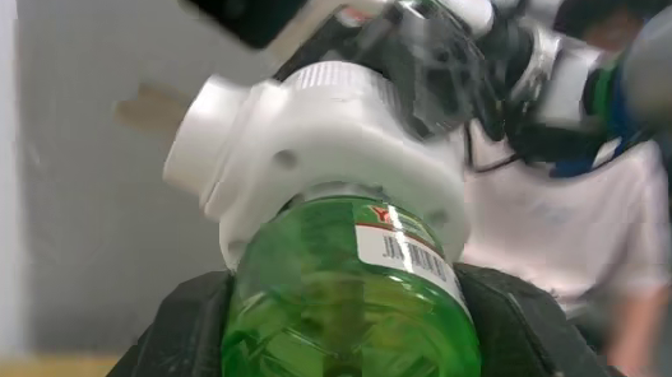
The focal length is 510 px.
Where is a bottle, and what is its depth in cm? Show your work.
Pixel: (346, 334)
Opposite edges: (227, 326), (471, 326)
Span in pixels = 471 − 227 = 244 px
Physical span ≈ 3.7 cm
Distance from the camera = focal length × physical span / span in pixels = 510 × 3.7 / 244 = 7.7 cm
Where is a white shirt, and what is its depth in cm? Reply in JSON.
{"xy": [582, 219], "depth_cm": 93.5}
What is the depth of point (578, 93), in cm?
27.3
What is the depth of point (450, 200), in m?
0.108
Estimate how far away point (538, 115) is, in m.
0.280
